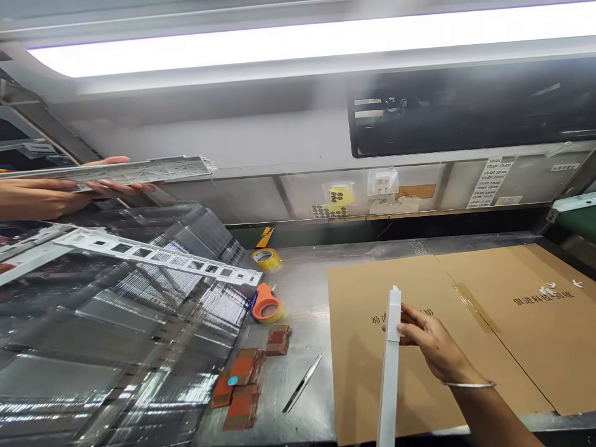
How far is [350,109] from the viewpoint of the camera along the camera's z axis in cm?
50.8

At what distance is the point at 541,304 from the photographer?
0.450 meters

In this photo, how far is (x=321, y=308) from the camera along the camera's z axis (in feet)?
2.173

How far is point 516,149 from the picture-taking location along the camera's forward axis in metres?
0.460

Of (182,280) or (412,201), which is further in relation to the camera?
(412,201)

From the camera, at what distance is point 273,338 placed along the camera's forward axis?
0.591 meters

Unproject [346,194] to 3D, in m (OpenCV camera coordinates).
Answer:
(0.168, -0.135, 0.665)

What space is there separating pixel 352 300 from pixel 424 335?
460 mm

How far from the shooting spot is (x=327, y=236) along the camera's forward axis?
1.821 metres

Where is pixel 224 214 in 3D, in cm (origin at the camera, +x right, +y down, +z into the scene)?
(-27.1, -4.6, 86.6)

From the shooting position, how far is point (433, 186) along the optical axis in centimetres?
61.9

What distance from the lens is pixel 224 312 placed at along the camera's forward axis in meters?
0.635

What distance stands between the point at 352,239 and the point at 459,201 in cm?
97.1

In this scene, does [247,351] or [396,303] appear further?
[247,351]

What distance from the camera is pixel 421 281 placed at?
0.625m

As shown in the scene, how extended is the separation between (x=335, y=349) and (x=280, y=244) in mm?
1574

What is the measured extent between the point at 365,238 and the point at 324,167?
1.023 meters

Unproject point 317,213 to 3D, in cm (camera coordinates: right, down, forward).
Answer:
(8.0, -5.1, 78.1)

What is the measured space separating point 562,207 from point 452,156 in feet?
1.623

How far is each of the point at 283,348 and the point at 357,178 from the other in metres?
0.692

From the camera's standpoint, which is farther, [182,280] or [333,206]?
[333,206]
